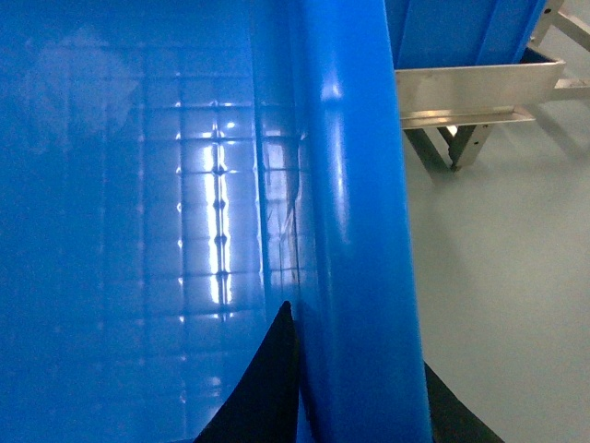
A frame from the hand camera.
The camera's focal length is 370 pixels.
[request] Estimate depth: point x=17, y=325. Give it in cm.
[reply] 19.3 cm
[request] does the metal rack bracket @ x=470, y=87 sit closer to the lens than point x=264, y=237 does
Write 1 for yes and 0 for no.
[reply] 0
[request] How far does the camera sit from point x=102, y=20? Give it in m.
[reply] 0.232 m
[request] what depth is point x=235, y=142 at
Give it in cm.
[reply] 22.1 cm
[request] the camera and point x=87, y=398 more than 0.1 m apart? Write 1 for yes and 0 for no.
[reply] 1
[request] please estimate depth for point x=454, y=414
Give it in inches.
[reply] 2.4 in
